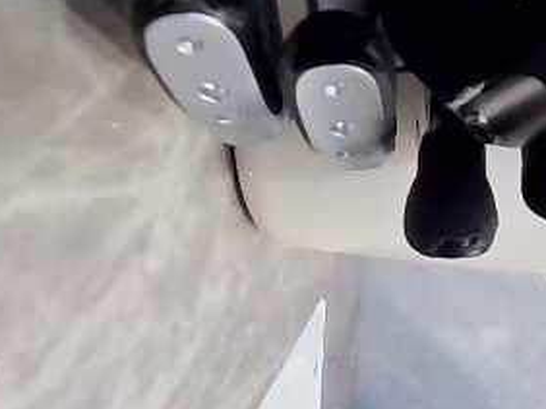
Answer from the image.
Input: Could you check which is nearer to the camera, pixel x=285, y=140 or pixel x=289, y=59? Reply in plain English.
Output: When pixel x=285, y=140 and pixel x=289, y=59 are compared by distance to the camera, the closer is pixel x=289, y=59.
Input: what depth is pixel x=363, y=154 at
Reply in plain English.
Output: Pixel x=363, y=154 appears at a camera distance of 10.1 cm.
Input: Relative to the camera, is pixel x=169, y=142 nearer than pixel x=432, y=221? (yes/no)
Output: no
